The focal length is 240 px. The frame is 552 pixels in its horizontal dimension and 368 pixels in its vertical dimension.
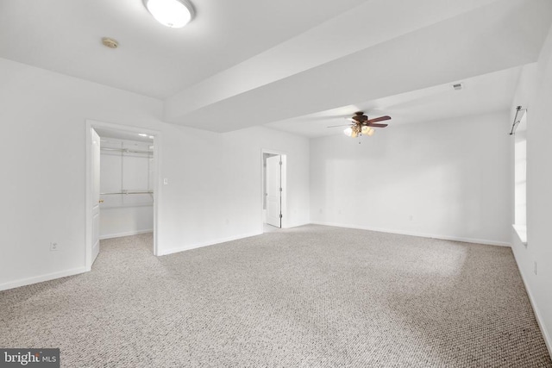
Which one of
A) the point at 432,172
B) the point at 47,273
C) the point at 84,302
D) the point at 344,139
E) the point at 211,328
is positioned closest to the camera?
the point at 211,328

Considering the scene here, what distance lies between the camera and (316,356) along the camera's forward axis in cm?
165

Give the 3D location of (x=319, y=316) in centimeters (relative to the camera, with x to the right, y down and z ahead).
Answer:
(39, 119, 215)

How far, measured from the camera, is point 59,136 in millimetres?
3061

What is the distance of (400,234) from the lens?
561 centimetres

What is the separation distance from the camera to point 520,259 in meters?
3.18

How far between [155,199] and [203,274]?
1615mm

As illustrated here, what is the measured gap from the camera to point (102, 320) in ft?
6.91

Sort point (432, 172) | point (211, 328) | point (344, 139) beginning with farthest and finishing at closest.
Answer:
point (344, 139), point (432, 172), point (211, 328)

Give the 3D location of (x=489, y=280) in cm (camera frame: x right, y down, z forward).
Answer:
(261, 118, 293)

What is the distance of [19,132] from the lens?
279 cm

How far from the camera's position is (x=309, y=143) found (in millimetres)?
7391

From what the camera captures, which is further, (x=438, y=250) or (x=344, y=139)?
(x=344, y=139)

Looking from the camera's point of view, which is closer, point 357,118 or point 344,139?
point 357,118

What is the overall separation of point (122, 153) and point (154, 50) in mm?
4026

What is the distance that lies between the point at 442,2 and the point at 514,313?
2.66 m

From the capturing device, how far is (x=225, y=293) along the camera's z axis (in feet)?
8.58

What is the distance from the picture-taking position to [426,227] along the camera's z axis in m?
5.41

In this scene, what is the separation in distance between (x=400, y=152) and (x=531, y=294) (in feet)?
12.8

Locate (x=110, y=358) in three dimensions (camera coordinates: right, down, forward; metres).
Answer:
(-1.13, 1.19, 1.64)

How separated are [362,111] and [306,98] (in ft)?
7.09

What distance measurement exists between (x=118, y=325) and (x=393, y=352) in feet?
7.16

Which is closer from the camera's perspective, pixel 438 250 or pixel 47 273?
pixel 47 273
